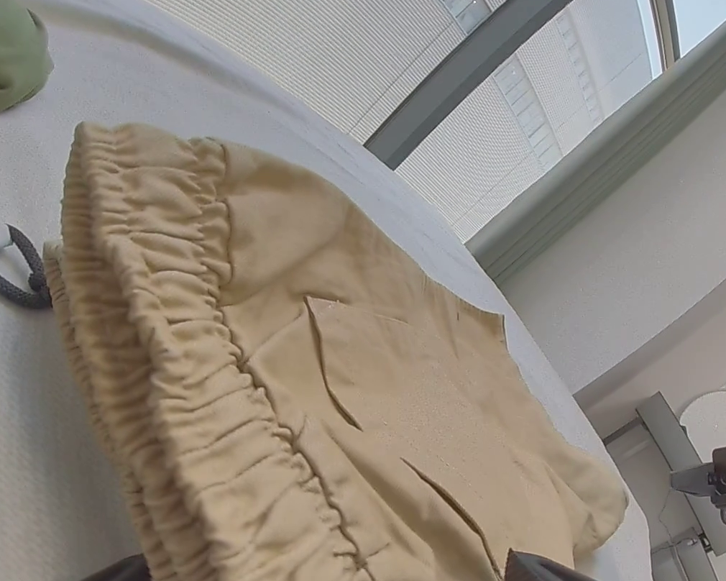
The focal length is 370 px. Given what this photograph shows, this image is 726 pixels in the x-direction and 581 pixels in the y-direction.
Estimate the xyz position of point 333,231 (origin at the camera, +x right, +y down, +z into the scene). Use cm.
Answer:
(-1.1, -2.3, 14.6)

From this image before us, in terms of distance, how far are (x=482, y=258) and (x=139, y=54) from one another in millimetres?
1819

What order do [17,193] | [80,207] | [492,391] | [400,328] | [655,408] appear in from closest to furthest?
1. [80,207]
2. [17,193]
3. [400,328]
4. [492,391]
5. [655,408]

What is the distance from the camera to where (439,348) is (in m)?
0.26

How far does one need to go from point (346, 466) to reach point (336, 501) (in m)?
0.01

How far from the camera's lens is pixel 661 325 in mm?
1621

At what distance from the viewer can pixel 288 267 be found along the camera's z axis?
0.363ft

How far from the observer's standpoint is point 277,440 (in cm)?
6.0

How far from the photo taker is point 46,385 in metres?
0.07

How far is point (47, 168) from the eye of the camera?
0.12m

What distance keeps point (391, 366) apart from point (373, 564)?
0.12 m

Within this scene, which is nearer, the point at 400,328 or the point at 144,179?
the point at 144,179

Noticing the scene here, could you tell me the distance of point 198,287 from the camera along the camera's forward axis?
0.231ft

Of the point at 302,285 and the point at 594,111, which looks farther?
the point at 594,111

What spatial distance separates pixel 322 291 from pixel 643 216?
2.30 m

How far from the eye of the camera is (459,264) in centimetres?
80.9

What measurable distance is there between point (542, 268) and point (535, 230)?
0.842 ft

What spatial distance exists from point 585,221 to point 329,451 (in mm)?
2331

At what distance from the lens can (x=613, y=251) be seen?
1.85 meters

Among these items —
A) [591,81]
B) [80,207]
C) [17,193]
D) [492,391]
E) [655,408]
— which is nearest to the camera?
[80,207]

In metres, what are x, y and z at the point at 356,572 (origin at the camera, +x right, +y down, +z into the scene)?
(0.000, 0.047, 0.051)

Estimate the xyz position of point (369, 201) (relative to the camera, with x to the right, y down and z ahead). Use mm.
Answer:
(9, -122, 518)
